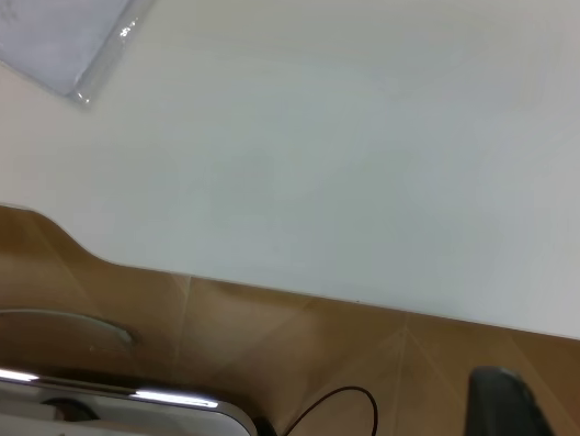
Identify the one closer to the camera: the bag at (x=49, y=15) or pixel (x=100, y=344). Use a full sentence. Between the bag at (x=49, y=15) and pixel (x=100, y=344), the one closer to the camera is the bag at (x=49, y=15).
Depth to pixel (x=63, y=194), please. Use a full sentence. In camera coordinates, pixel (x=63, y=194) has a depth of 41.4 cm.
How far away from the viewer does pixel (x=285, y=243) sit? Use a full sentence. Measured from the camera, pixel (x=285, y=243) is 41.5 cm away.
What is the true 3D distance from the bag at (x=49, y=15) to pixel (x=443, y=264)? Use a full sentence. The segment joining the bag at (x=49, y=15) and pixel (x=443, y=264) has a length of 29.0 cm.
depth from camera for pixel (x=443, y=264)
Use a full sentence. The camera sees pixel (x=443, y=264) at a depth of 41.7 cm.
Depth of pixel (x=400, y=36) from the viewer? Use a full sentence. From the viewpoint of this photo, pixel (x=400, y=36) is 42.8 cm away.
